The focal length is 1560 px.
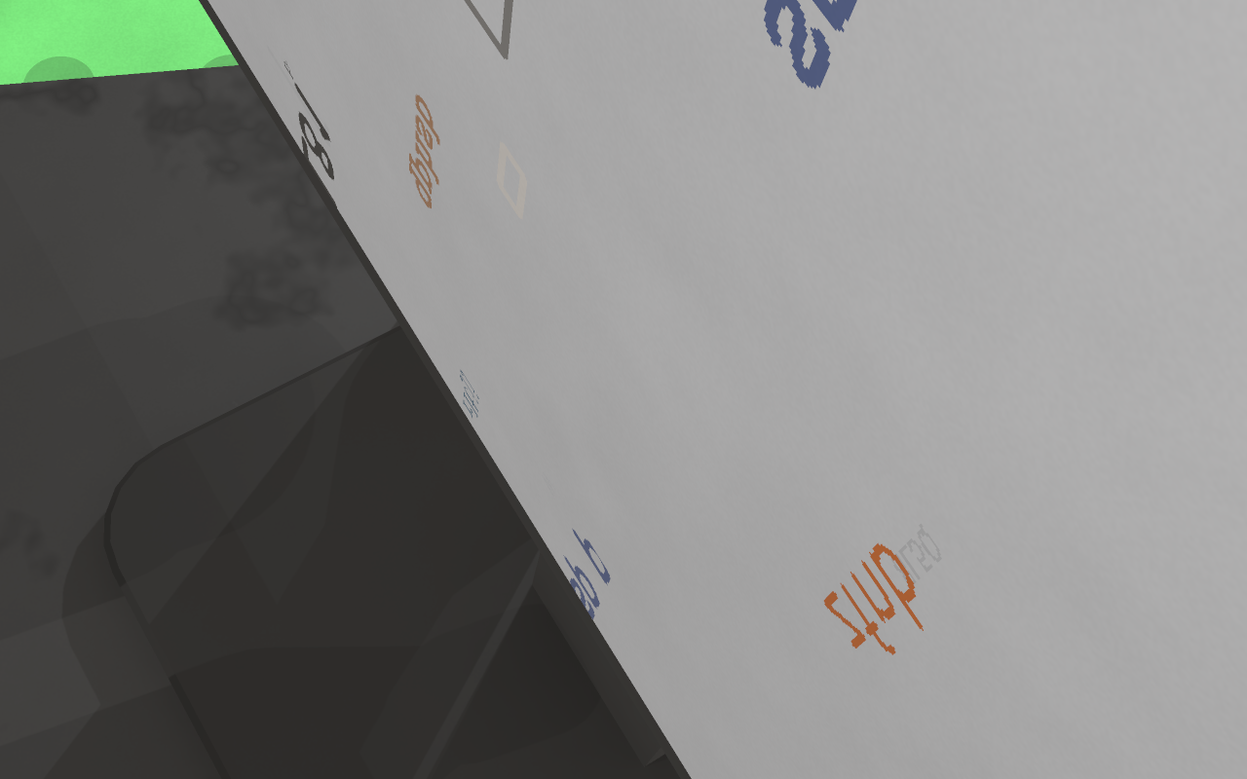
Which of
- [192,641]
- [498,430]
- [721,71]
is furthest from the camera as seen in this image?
[192,641]

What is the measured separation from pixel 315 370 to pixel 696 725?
0.596 ft

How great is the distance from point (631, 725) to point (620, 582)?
0.357 ft

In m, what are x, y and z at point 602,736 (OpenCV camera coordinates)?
(-0.005, 0.088, 0.394)

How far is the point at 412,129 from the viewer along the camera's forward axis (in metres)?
0.262

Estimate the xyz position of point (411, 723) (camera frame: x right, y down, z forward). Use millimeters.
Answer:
(-53, 84, 390)

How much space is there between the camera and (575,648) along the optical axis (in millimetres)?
397

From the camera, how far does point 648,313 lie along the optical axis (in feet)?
0.671

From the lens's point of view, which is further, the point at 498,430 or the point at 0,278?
the point at 0,278

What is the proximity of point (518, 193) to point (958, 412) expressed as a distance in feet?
0.330

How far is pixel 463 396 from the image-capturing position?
1.068 feet

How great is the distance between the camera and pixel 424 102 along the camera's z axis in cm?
24.9

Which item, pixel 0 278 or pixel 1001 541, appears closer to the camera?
pixel 1001 541

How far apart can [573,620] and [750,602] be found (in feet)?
0.540

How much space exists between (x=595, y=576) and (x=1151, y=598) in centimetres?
17.6

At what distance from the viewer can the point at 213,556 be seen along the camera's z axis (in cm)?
40.0

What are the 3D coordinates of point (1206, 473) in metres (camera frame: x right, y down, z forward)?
(0.044, 0.006, 0.116)

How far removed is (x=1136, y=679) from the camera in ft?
0.458

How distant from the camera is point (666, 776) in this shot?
39.2 cm

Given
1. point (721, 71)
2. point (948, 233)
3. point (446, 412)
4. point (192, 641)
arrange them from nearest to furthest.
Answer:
point (948, 233) → point (721, 71) → point (192, 641) → point (446, 412)

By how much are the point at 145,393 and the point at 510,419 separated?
0.166 metres

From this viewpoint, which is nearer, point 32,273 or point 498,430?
point 498,430

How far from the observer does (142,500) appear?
15.87 inches
